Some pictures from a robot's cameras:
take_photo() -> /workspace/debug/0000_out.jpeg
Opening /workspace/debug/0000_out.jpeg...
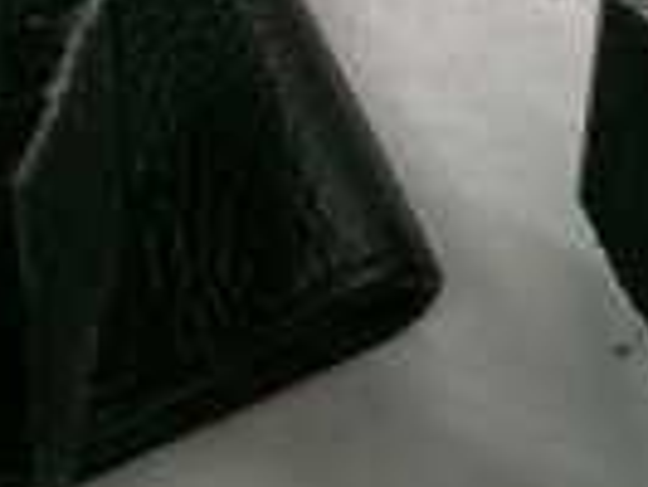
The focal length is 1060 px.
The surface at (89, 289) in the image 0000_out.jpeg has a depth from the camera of 86 mm.
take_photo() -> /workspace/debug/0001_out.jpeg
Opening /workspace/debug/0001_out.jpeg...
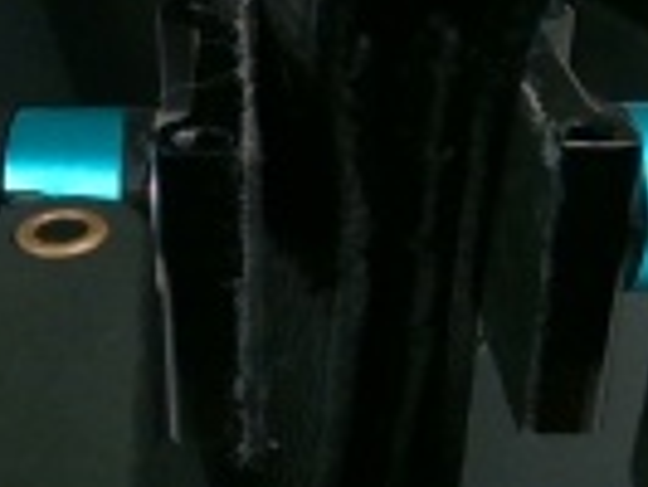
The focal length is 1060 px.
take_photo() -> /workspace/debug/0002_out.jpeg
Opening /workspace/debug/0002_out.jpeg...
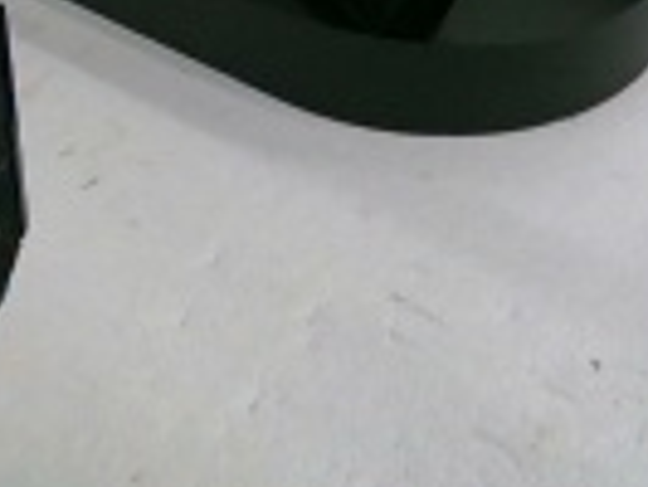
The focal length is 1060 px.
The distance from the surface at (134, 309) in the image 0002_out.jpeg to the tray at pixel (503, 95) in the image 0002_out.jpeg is 111 mm.
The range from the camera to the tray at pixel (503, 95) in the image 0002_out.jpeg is 277 mm.
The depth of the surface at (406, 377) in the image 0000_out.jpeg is 112 mm.
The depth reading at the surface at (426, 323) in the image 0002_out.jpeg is 239 mm.
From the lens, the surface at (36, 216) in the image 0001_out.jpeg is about 75 mm away.
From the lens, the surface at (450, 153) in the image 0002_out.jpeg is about 281 mm away.
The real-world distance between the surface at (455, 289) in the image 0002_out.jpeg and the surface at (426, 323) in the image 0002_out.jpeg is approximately 13 mm.
